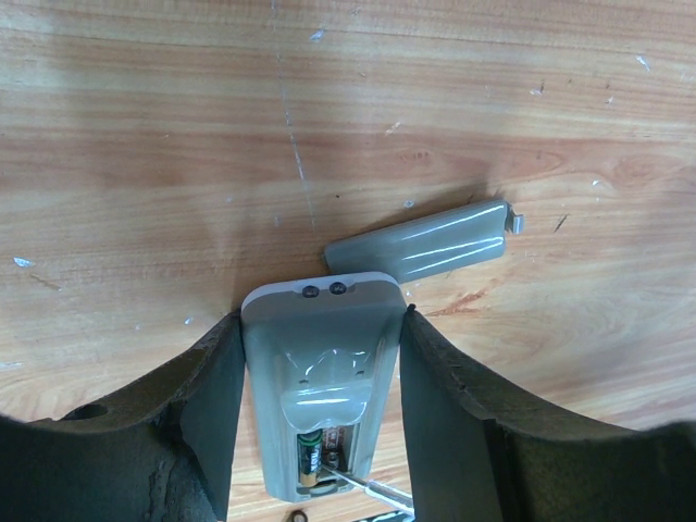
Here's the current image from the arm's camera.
| can see the grey cover | Yep |
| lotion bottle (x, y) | Can't see any lotion bottle |
| point <527, 286> observed depth | 7.5 in |
| point <375, 209> z-depth | 5.4 in |
